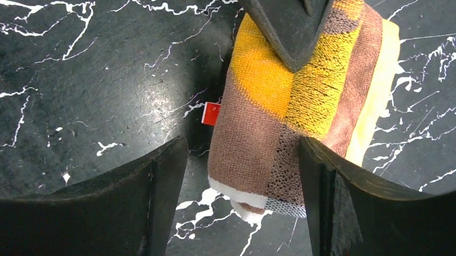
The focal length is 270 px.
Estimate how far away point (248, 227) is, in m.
0.207
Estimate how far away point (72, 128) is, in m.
0.178
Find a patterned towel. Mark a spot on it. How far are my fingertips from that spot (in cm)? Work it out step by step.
Where the fingertips would meet: at (242, 141), depth ≈ 14.9 cm
Patterned towel: at (322, 102), depth ≈ 14.7 cm
Forward = object depth - fingertip depth = 14.7 - 14.9 = -0.2 cm
Right of the fingertips ≈ 4.5 cm
Down from the fingertips ≈ -2.2 cm
Total distance = √(forward² + right² + down²) = √((-0.2)² + 4.5² + (-2.2)²) = 5.0 cm
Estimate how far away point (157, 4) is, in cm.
16.9
